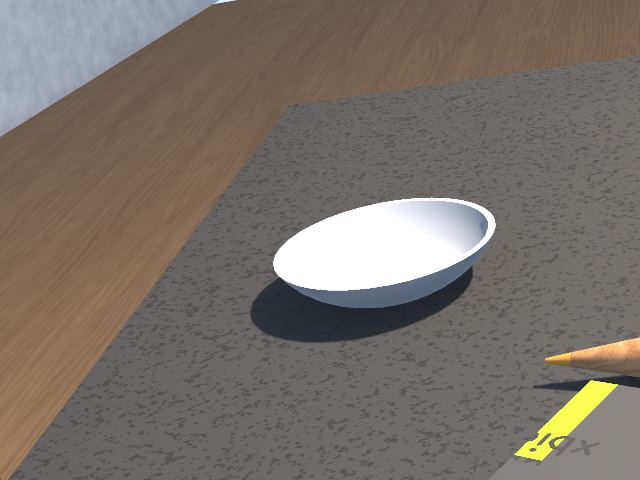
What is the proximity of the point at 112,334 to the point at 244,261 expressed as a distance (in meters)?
1.975

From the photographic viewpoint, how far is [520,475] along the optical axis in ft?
1.220

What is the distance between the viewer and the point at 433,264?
1.945 feet

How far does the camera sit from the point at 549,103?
0.781 meters

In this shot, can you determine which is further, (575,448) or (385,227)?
(385,227)

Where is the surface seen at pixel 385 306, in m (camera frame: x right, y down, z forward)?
(0.026, 0.027, 0.565)

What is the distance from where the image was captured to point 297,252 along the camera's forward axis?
0.606 m

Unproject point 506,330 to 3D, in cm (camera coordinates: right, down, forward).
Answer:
(7.0, 3.4, 53.0)

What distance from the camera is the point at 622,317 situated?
1.705 ft

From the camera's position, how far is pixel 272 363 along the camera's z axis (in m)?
0.545

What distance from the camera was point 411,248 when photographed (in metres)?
0.613

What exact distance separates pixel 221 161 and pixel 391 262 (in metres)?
2.875

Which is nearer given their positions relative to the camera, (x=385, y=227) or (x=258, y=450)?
(x=258, y=450)

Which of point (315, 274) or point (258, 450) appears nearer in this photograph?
point (258, 450)

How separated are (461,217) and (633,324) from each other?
0.376ft

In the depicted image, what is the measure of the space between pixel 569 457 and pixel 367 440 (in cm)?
11.2

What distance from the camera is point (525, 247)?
0.600m

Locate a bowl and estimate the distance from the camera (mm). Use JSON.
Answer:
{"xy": [386, 251], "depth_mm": 616}
